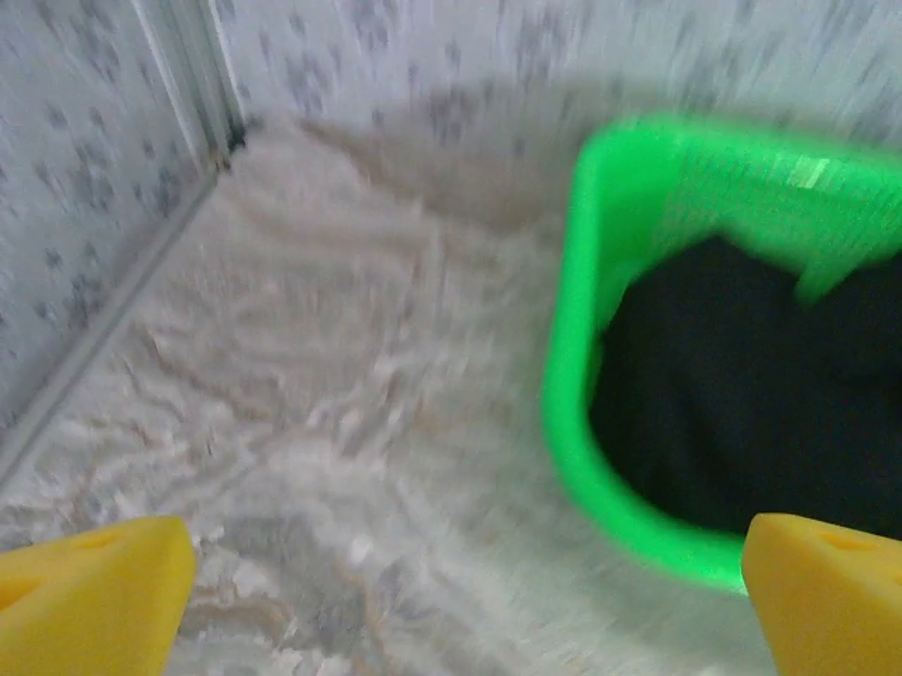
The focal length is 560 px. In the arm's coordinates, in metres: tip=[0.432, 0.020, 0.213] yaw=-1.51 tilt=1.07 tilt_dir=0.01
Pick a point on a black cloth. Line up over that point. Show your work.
Black cloth: at (743, 402)
Where the gripper would land: (427, 662)
Error right in the image ≈ 0.135 m
Error up in the image ≈ 0.096 m
Image right, in the arm's axes = (cos(yaw), sin(yaw)) = (cos(-1.51), sin(-1.51)) = (0.061, -0.998)
Image up, in the arm's axes = (-sin(yaw), cos(yaw)) = (0.998, 0.061)
Move = error right × image right + error up × image up = 0.135 × (0.061, -0.998) + 0.096 × (0.998, 0.061) = (0.104, -0.129) m
Goal = tip + move = (0.432, 0.020) + (0.104, -0.129) = (0.536, -0.109) m
Distance to move = √(0.104² + (-0.129)²) = 0.166 m
Lined up already (within 0.02 m)? 0.166 ≥ 0.02, so no
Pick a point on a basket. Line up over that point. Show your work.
Basket: at (812, 204)
Where the gripper would land: (427, 662)
Error right in the image ≈ 0.231 m
Error up in the image ≈ 0.247 m
Image right, in the arm's axes = (cos(yaw), sin(yaw)) = (cos(-1.51), sin(-1.51)) = (0.061, -0.998)
Image up, in the arm's axes = (-sin(yaw), cos(yaw)) = (0.998, 0.061)
Move = error right × image right + error up × image up = 0.231 × (0.061, -0.998) + 0.247 × (0.998, 0.061) = (0.261, -0.215) m
Goal = tip + move = (0.432, 0.020) + (0.261, -0.215) = (0.693, -0.195) m
Distance to move = √(0.261² + (-0.215)²) = 0.338 m
Lined up already (within 0.02 m)? 0.338 ≥ 0.02, so no
